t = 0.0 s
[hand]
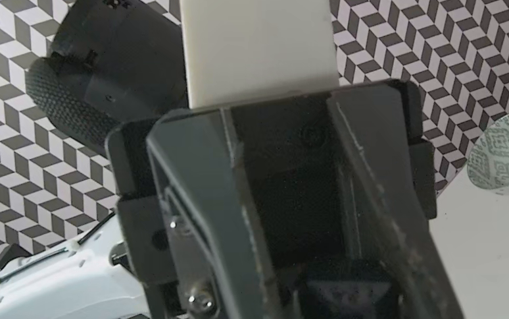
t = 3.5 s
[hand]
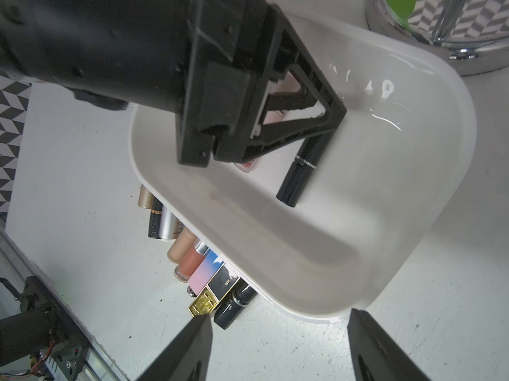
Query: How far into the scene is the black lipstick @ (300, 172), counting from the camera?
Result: 18.8 cm.
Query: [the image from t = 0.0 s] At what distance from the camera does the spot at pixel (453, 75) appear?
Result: 65.1 cm.
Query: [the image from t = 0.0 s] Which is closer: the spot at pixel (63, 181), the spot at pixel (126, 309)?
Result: The spot at pixel (126, 309).
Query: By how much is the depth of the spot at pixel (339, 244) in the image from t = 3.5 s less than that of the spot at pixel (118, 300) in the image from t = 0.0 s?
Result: 15.0 cm.
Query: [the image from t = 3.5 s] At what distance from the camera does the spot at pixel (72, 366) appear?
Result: 32.8 cm.
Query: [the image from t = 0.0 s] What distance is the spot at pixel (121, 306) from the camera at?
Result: 33.5 cm.
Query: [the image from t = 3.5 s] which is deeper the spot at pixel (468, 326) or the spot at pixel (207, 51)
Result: The spot at pixel (468, 326).
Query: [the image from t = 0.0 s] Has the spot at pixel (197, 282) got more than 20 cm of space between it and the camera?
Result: Nope.
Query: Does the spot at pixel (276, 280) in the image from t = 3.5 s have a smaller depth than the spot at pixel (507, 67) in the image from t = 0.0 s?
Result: Yep.
